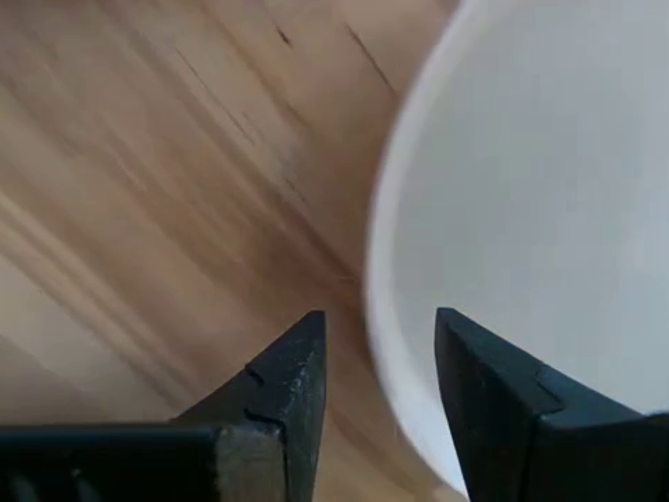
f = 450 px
Roughly how much farther back than the spot at pixel column 103, row 25 is the pale beige plate seen at column 583, row 209, in inches?

1.3 inches

what depth is the spot at pixel column 544, row 306 at
Measure in inches.

5.6 inches

Tell me if the spot at pixel column 409, row 476 is beyond 4 inches from the camera.

yes

Estimate the camera's range to the spot at pixel column 259, row 370. Measure in inches.

2.9 inches

How far is the spot at pixel column 52, row 299 from where the picture was taken, in inches?

4.5 inches

